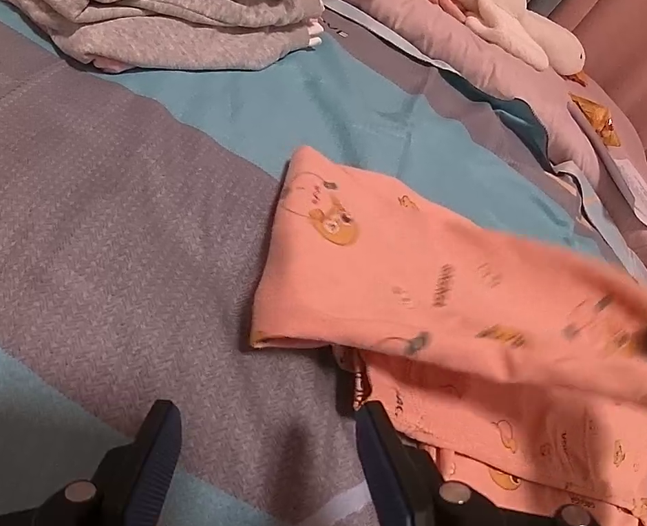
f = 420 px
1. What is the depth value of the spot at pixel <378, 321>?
Approximately 17.0 cm.
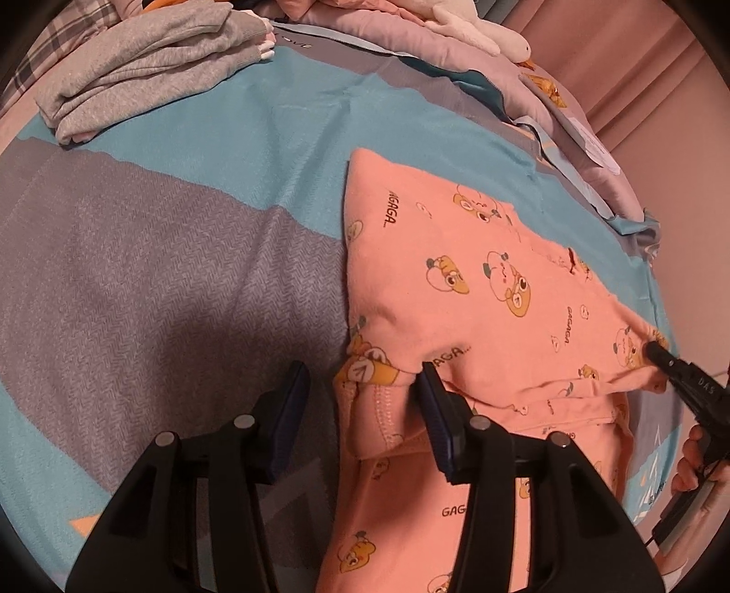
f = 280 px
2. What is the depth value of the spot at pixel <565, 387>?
Approximately 16.7 cm.
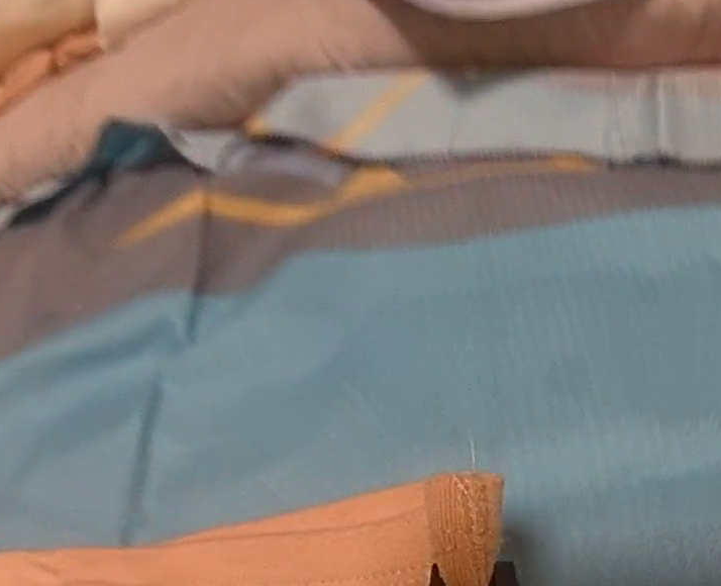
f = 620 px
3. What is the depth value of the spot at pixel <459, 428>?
Approximately 18.9 cm.
